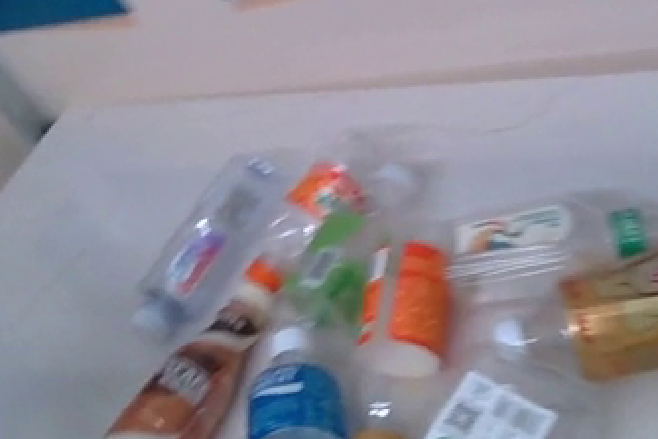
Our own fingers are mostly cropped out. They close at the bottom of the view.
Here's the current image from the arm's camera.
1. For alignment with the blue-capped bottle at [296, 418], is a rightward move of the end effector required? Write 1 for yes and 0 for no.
0
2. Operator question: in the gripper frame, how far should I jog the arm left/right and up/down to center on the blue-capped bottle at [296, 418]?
1.7 inches left, then 11.6 inches down
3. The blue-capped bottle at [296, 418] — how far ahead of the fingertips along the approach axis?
About 11.0 inches
